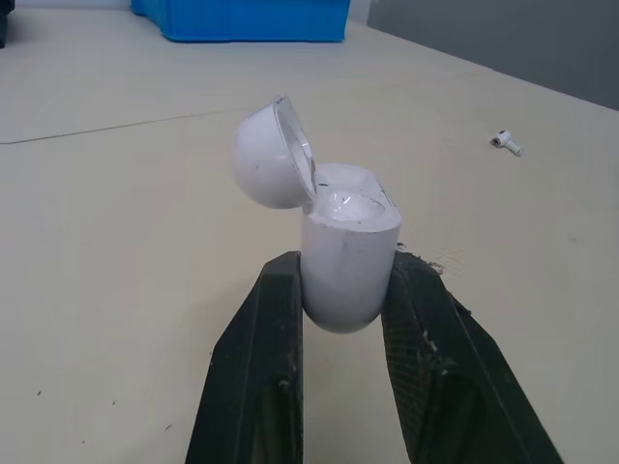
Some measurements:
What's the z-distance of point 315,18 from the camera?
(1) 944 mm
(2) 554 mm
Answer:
(2) 554 mm
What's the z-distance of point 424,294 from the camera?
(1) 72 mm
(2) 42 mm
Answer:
(1) 72 mm
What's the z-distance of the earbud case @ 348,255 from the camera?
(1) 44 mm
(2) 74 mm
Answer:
(2) 74 mm
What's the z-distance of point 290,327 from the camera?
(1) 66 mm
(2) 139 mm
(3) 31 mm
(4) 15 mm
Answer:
(1) 66 mm
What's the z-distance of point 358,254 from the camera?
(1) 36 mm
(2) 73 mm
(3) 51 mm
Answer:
(2) 73 mm
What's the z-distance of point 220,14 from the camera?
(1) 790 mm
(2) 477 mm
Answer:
(2) 477 mm
